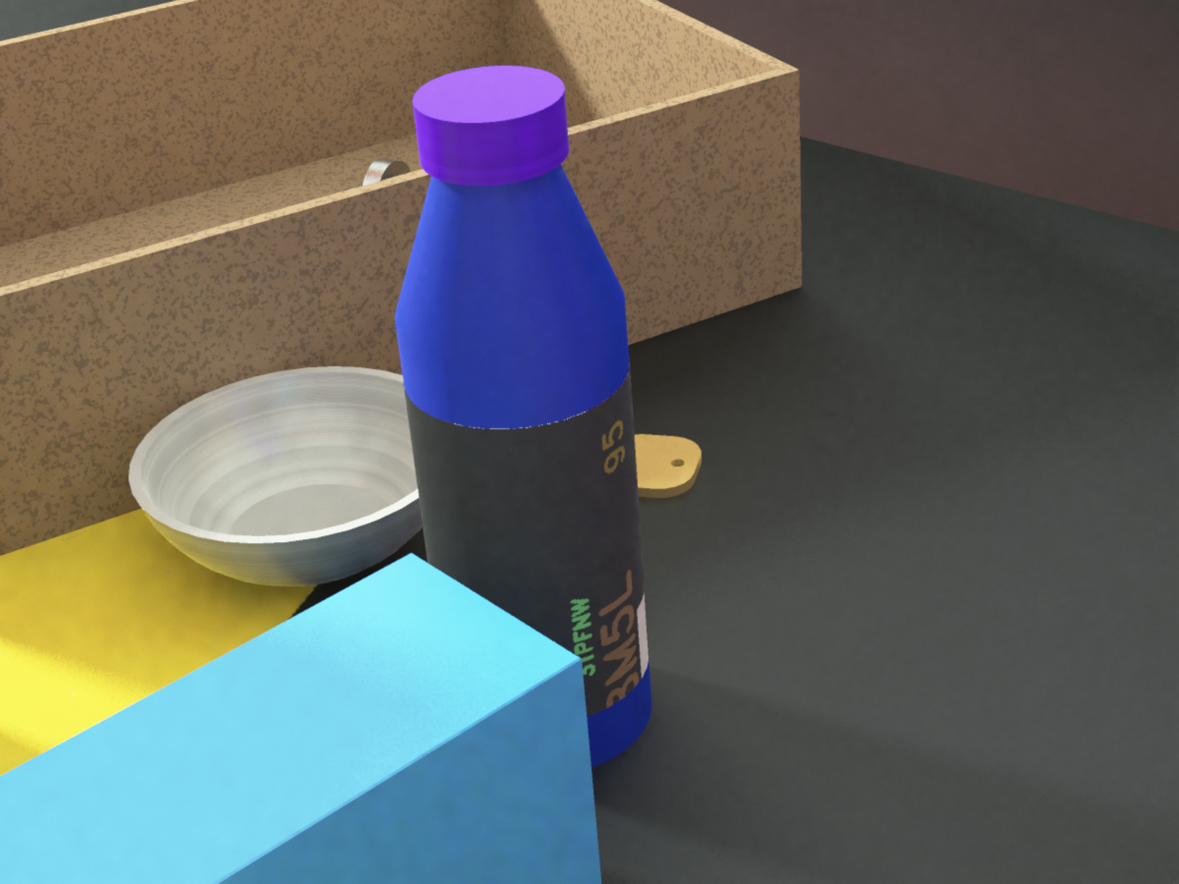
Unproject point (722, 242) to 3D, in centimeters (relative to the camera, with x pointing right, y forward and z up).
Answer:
(4.2, 61.5, 6.3)

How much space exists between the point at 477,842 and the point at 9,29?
0.670 meters

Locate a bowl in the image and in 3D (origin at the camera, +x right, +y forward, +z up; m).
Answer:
(285, 475), at (-0.086, 0.549, -0.010)

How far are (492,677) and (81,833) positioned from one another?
7.8 centimetres

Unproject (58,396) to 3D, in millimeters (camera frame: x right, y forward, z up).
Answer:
(-143, 524, 12)

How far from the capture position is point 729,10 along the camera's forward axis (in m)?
0.909

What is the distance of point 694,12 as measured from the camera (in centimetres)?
92.4

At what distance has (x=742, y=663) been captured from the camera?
18.65 inches

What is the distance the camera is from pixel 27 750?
46.3cm

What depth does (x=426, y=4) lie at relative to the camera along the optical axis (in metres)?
0.746

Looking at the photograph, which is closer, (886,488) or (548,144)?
(548,144)

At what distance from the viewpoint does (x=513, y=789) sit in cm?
36.6

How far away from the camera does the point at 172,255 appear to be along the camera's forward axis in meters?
0.523

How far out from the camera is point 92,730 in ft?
1.173

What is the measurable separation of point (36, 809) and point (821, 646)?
0.206 metres

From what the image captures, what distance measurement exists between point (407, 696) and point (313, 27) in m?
0.425

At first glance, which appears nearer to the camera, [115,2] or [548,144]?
[548,144]

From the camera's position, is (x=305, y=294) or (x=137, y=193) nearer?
(x=305, y=294)
